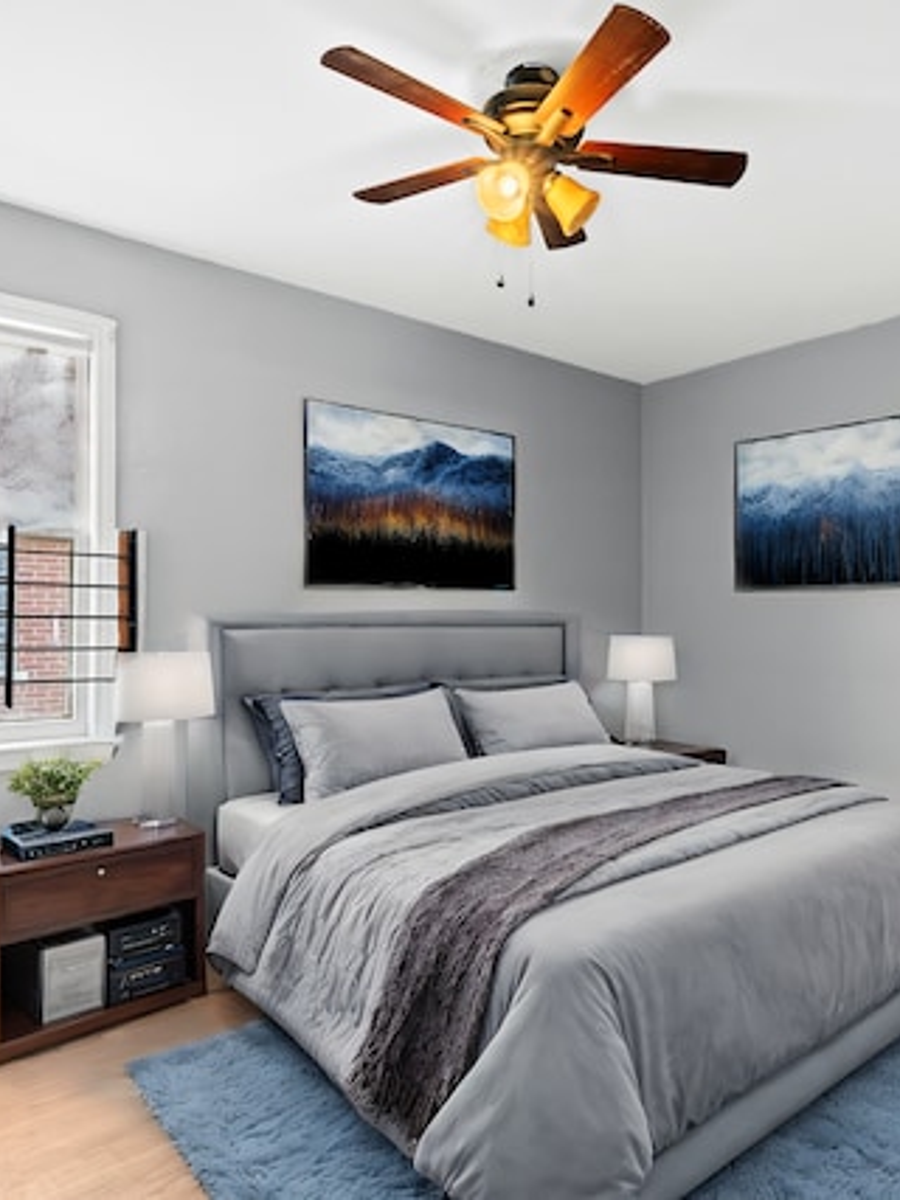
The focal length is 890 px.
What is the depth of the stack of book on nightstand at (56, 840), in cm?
264.3
